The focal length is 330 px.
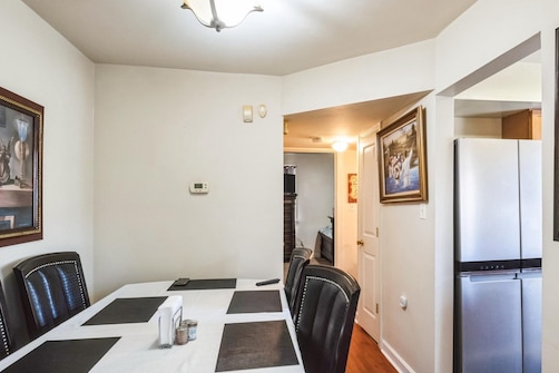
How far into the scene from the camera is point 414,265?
221 centimetres

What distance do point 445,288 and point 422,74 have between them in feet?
4.52

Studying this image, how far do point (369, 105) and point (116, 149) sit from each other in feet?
6.21

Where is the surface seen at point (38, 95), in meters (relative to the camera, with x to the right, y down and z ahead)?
(-1.30, -0.49, 1.94)

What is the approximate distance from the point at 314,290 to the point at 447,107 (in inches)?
57.3

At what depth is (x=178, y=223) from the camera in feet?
8.50

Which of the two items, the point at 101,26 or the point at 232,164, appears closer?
the point at 101,26

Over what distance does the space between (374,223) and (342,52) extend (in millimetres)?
1553

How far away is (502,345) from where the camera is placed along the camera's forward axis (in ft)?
6.46

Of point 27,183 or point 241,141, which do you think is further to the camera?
point 241,141

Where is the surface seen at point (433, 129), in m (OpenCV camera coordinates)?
(0.99, -0.36, 2.03)

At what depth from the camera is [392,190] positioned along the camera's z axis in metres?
2.55

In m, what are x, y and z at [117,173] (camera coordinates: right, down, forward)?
(-1.19, -0.09, 2.56)

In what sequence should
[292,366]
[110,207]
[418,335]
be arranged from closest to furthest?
[292,366]
[418,335]
[110,207]

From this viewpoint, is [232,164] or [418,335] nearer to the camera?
[418,335]

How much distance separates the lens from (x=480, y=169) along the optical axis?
6.52 feet

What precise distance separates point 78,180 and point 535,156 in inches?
120

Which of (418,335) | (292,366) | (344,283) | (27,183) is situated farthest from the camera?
(418,335)

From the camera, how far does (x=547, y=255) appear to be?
117cm

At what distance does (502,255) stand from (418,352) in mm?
868

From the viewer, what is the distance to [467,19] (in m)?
1.69

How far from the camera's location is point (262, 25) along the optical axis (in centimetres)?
192

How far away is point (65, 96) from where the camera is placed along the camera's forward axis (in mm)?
2202
